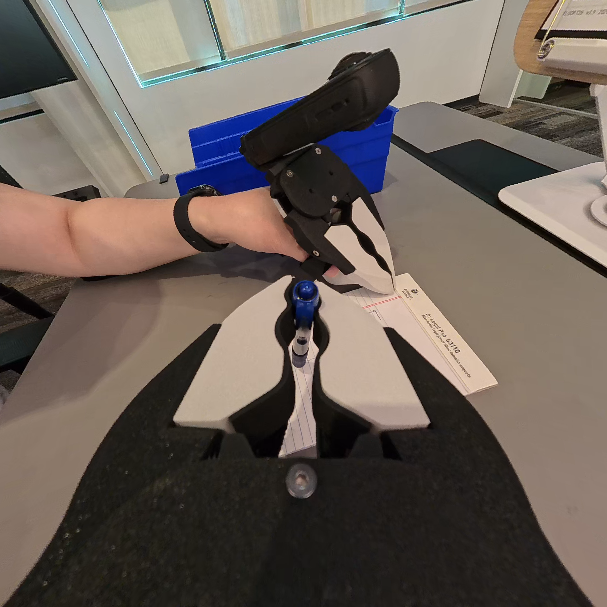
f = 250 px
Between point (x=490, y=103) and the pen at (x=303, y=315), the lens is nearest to the pen at (x=303, y=315).
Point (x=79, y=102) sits 6.2 feet from the camera.
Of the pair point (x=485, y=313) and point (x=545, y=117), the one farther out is point (x=545, y=117).
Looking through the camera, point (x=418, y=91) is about 8.3 feet away.
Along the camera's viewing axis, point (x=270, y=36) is 6.8 feet out.
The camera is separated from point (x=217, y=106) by 7.4 feet.
